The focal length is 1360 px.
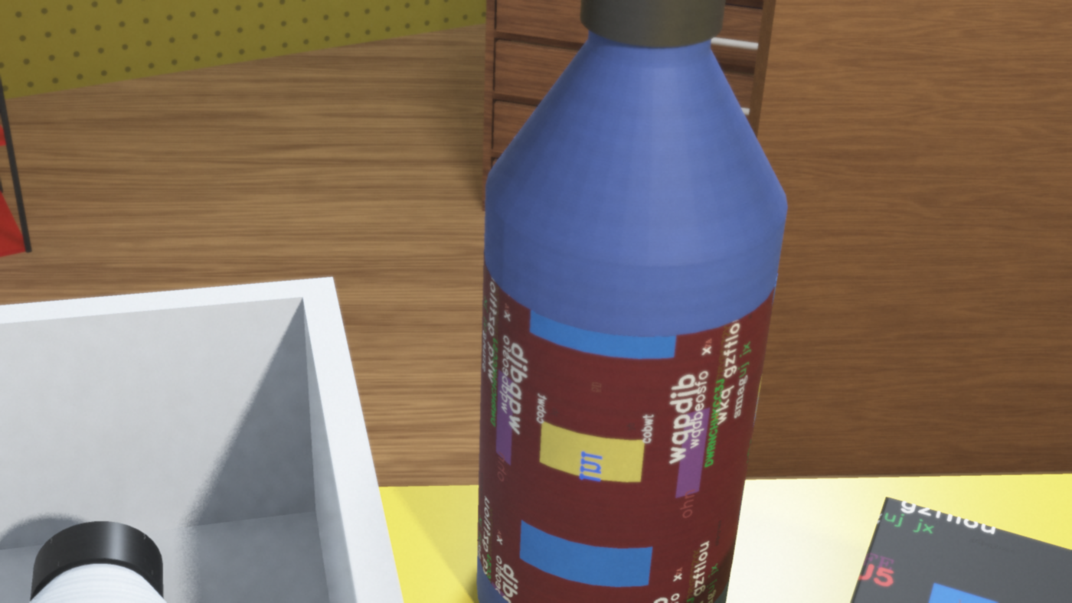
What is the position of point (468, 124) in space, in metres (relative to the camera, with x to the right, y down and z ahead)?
(-0.133, -0.347, 2.661)

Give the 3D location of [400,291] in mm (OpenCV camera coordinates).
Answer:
(-212, -16, 2123)

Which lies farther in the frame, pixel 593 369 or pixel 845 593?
pixel 845 593

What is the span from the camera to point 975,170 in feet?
5.07

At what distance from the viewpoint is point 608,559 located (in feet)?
1.05

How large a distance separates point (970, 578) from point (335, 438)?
0.14 metres

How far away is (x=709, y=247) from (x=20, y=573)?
0.21 meters

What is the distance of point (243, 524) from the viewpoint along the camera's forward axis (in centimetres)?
38.2

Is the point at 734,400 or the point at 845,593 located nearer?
the point at 734,400

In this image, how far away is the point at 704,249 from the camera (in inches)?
11.05

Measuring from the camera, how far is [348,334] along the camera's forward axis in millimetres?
2014

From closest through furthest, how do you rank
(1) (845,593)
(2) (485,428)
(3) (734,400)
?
(3) (734,400), (2) (485,428), (1) (845,593)

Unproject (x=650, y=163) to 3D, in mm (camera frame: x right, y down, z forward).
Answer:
(23, -28, 278)

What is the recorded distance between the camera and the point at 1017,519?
402 mm

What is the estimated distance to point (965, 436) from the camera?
1753 millimetres

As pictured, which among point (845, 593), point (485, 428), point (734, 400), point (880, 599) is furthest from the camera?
point (845, 593)

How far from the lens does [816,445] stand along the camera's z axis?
174.2cm

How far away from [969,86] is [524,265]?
1.31m

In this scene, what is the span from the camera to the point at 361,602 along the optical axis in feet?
0.85

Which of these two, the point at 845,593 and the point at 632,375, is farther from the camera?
the point at 845,593

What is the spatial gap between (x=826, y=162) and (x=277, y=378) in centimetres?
124.2

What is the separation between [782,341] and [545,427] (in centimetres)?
137.7

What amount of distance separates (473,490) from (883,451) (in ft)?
4.72
